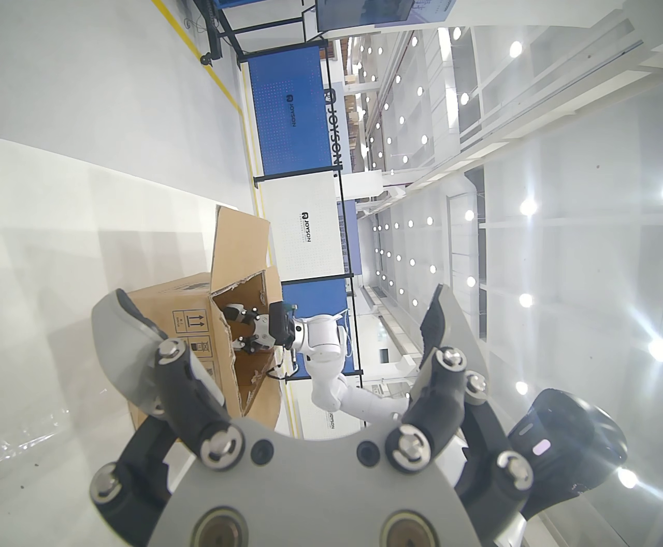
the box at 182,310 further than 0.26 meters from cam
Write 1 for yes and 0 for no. 1
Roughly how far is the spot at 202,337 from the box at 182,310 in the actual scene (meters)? 0.05
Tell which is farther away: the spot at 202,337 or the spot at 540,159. spot at 540,159
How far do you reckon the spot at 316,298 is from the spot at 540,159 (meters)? 3.63
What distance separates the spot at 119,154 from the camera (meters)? 1.13
